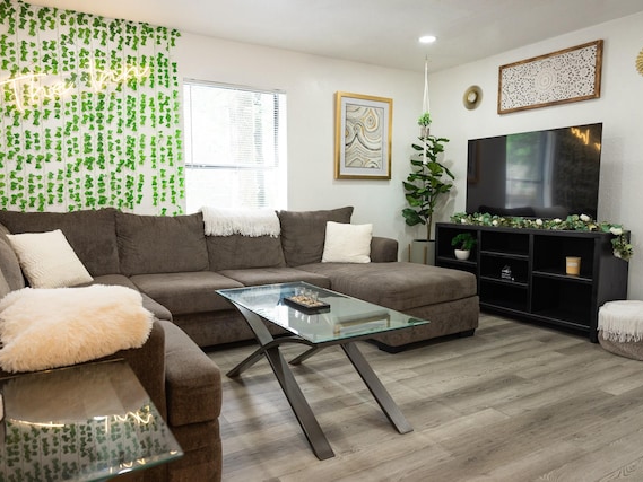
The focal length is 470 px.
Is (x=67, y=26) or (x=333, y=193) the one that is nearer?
(x=67, y=26)

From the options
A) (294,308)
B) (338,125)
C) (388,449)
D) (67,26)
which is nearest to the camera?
(388,449)

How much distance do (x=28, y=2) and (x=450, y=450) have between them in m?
3.90

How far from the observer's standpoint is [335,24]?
374cm

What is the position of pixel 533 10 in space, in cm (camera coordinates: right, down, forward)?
(156, -170, 348)

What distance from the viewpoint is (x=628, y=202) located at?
12.2ft

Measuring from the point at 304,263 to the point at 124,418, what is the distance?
321cm

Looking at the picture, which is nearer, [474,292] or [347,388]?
[347,388]

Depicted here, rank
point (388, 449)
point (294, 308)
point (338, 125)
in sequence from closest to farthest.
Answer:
point (388, 449) < point (294, 308) < point (338, 125)

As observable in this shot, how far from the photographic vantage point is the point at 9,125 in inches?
131

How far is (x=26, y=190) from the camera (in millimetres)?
3419

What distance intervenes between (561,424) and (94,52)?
395cm

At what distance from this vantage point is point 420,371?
289 cm

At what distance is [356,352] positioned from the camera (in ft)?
7.69

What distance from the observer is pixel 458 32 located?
155 inches

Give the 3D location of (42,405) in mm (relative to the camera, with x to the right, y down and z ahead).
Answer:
(-675, 399, 1124)

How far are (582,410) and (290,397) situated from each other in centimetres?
148

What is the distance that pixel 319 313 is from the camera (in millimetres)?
2301

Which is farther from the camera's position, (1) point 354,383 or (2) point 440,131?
(2) point 440,131

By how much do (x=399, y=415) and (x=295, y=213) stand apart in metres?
2.47

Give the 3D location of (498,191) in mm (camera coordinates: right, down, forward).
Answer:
(1620, -455, 4315)

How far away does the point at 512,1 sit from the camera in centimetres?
330

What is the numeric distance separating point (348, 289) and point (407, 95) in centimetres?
272
